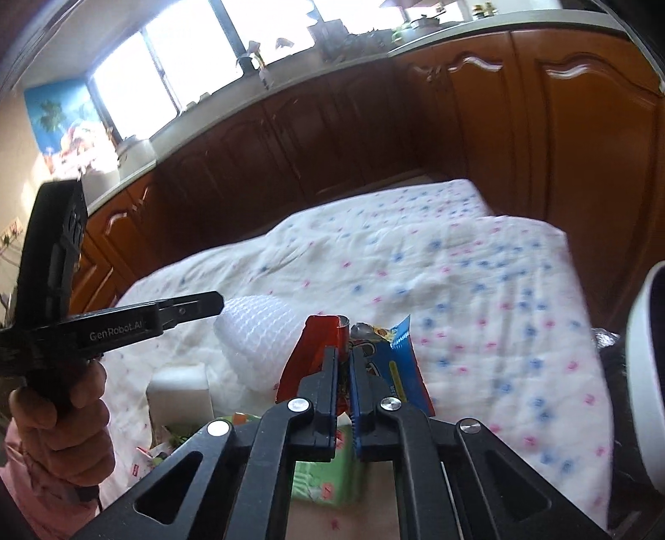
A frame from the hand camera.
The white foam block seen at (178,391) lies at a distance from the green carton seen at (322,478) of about 111 millimeters.
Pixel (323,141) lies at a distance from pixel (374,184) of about 394 millimeters.
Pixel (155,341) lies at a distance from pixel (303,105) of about 1274 millimeters.
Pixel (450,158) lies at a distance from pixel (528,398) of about 1133 millimeters.
